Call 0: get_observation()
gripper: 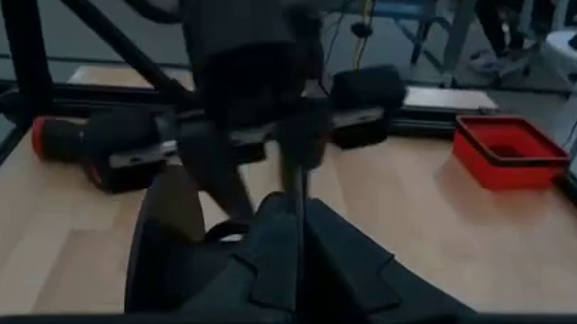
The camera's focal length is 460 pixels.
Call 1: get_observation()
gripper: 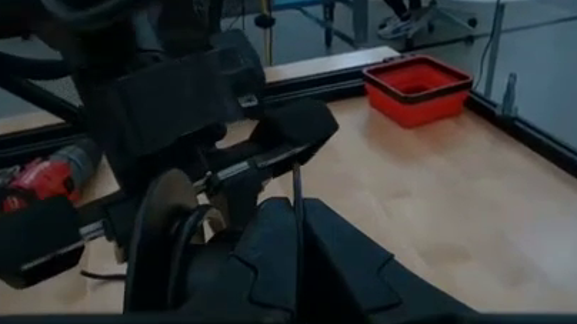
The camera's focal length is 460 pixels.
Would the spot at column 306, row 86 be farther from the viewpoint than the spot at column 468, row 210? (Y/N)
Y

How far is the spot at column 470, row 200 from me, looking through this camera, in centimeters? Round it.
50 centimeters

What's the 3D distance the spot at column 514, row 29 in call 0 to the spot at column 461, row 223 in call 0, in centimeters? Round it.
281 centimeters

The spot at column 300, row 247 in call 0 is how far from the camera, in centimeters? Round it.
8 centimeters

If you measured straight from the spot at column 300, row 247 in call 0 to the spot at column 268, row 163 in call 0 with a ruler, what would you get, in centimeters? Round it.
52 centimeters

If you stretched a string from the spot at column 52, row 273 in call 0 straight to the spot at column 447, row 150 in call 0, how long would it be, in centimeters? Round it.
54 centimeters

